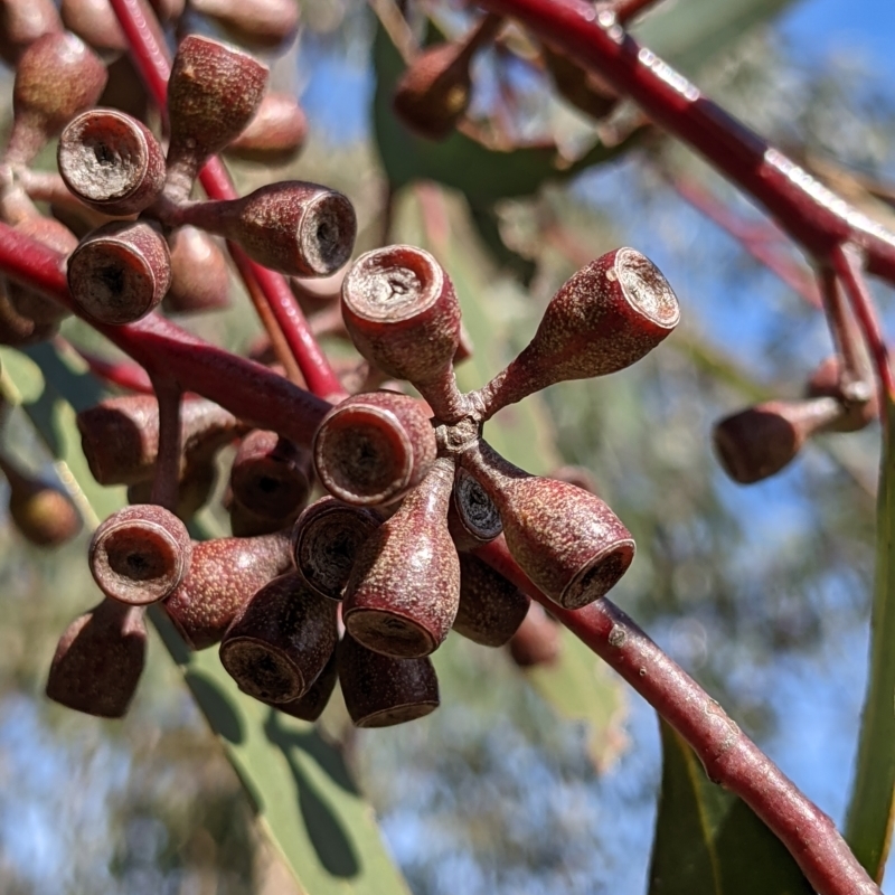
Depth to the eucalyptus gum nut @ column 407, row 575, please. about 9.8 cm
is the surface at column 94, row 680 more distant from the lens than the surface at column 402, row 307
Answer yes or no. yes
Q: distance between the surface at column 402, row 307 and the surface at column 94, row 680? about 3.5 cm
